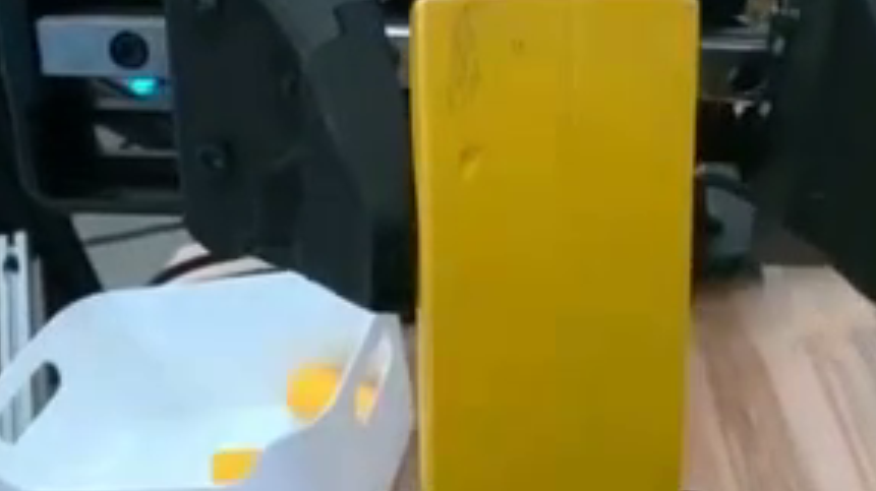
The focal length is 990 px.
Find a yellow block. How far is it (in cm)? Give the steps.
Location: (547, 74)
Edges: (419, 381), (682, 381)
Span in pixels = 682 - 419 = 263 px
Physical span ~ 2.4 cm
Distance from the camera = focal length * physical span / span in pixels = 990 * 2.4 / 263 = 9.0 cm
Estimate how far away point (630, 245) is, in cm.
8.8
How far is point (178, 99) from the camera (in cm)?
14.6
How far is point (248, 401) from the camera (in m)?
0.539
